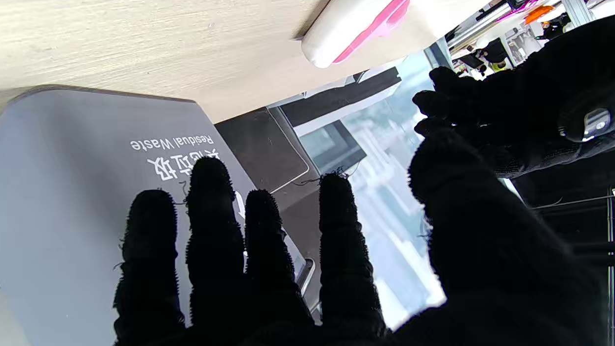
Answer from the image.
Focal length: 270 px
What's the distance to the point at (17, 203) from the camera position? 17.0 cm
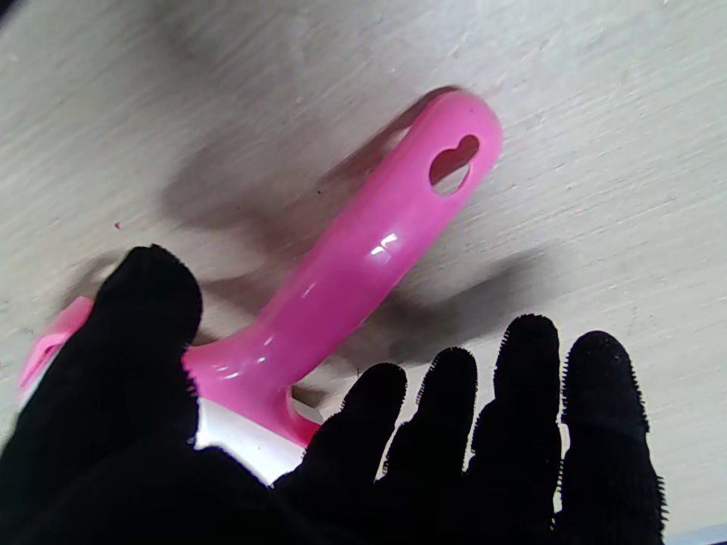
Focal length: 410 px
What's the distance to the point at (312, 99) from the camera position? 12.0 cm
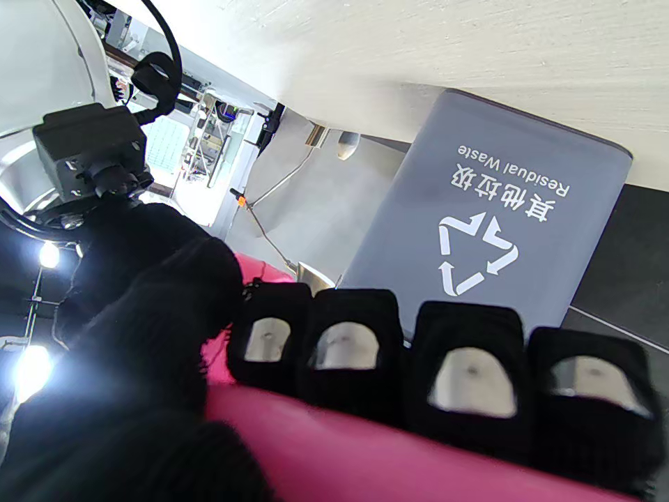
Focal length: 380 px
What's the distance to the point at (83, 229) from the camera position? 22.4 cm
